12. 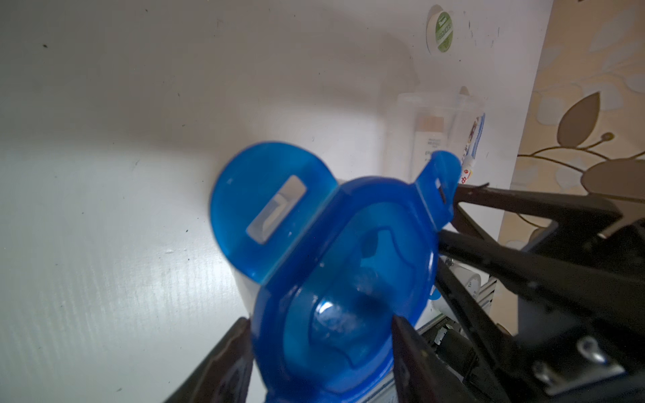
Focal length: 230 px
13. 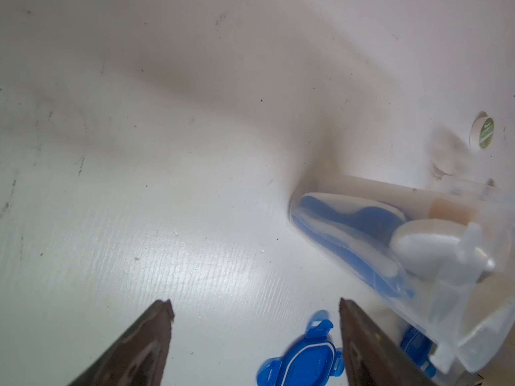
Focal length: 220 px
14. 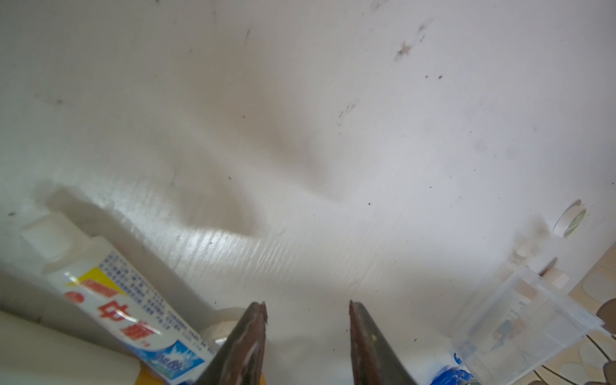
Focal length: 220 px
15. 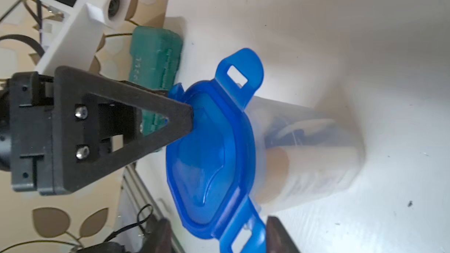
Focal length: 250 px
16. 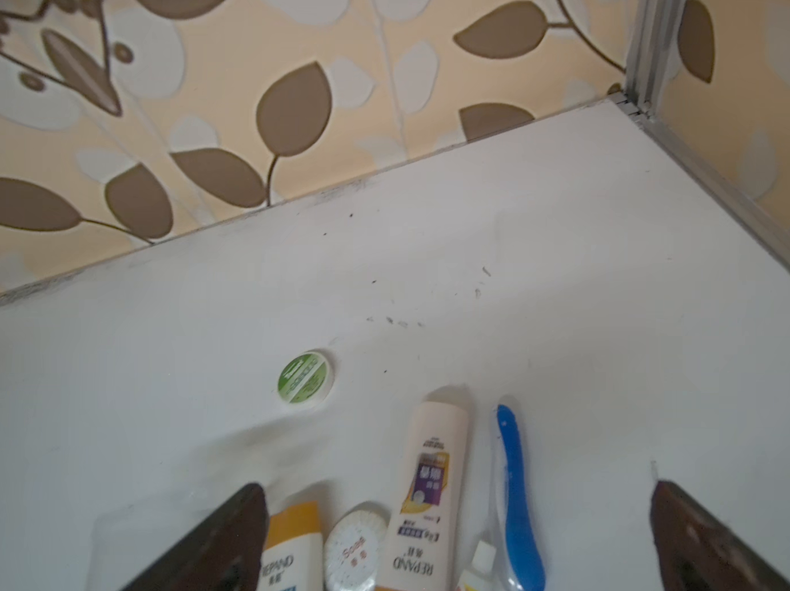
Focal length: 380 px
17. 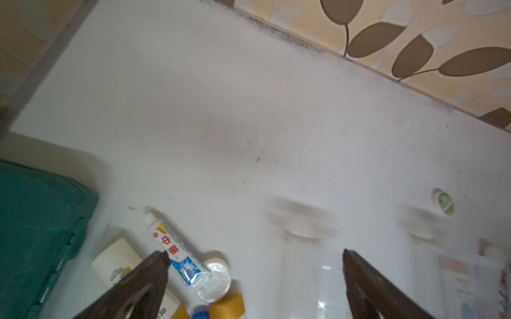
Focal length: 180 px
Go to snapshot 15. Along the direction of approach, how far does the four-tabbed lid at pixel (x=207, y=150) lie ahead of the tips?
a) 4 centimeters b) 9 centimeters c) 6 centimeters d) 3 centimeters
c
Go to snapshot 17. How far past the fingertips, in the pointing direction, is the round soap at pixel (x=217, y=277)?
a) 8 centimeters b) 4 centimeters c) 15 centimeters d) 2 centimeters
a
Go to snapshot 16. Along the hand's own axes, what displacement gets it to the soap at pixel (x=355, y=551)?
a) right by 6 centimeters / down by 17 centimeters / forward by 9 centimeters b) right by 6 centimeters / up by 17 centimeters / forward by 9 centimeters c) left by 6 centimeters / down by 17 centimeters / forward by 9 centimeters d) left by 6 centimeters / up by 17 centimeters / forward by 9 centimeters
c
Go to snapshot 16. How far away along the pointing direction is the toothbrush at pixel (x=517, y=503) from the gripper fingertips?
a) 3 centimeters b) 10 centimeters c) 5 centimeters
b
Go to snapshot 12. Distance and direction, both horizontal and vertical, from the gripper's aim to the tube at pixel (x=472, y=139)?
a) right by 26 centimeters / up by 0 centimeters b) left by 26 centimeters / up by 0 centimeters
a
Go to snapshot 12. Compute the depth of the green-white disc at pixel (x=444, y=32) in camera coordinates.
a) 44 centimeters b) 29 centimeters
b
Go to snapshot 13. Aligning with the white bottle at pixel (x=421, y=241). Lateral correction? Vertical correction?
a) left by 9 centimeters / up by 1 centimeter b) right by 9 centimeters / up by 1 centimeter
b
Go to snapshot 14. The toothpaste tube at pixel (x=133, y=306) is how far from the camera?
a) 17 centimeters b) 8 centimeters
b
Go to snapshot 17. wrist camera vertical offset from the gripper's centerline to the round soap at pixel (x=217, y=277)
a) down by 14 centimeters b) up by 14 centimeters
a
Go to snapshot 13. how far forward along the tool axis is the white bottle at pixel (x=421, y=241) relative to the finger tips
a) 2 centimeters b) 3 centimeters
b
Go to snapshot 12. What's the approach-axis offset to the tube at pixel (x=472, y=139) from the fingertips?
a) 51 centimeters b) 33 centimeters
b
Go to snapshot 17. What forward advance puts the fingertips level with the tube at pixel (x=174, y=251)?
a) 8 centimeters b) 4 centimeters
a
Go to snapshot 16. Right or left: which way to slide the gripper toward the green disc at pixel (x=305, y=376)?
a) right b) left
b
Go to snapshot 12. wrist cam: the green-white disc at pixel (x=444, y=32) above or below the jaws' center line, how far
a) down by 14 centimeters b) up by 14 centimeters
b
